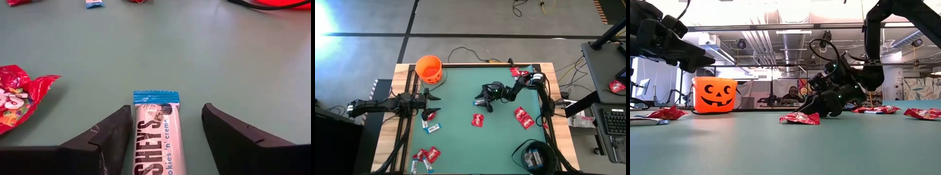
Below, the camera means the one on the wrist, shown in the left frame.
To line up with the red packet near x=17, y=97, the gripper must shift left.
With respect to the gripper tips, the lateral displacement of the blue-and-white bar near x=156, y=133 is 1cm to the left.
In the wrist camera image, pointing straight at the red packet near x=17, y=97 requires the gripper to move up.
